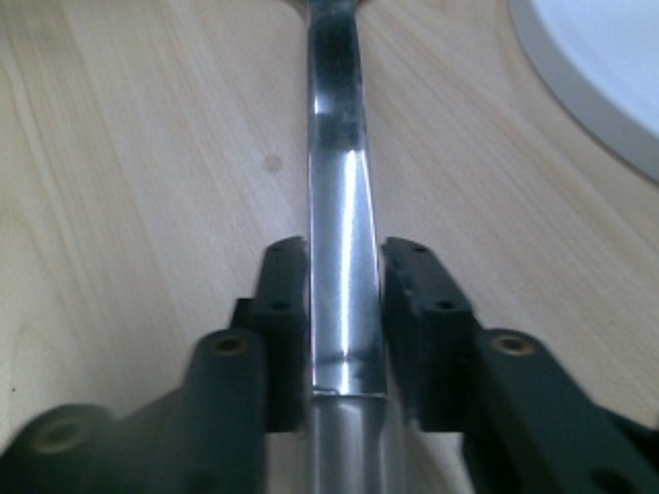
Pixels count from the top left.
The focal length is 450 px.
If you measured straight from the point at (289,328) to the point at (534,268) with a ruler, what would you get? Approximately 80 millimetres.
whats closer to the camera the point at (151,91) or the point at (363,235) The point at (363,235).
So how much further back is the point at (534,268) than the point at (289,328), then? Approximately 52 millimetres.
